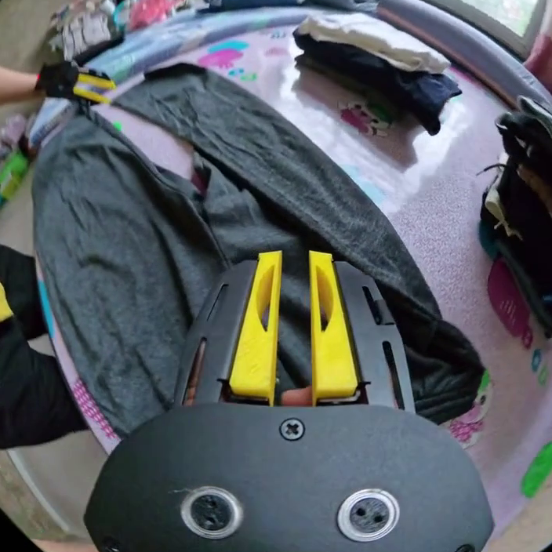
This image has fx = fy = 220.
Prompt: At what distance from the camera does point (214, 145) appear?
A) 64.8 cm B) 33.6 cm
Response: B

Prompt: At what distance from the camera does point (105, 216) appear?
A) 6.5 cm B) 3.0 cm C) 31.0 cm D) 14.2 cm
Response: C

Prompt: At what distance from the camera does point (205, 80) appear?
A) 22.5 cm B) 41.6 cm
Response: B

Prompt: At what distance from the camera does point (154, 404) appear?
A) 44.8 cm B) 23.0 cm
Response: B

